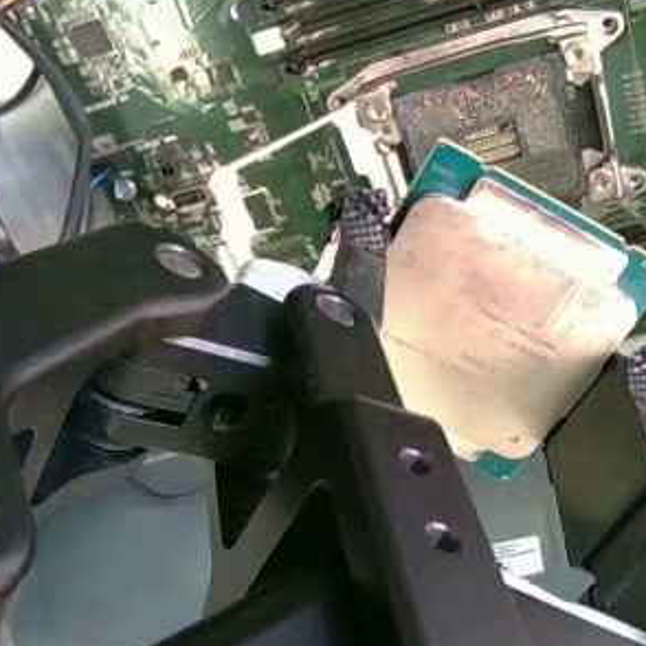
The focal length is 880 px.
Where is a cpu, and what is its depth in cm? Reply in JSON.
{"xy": [502, 315], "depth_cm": 14.4}
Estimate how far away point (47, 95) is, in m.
0.318
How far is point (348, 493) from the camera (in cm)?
8.2
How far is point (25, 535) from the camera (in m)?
0.063
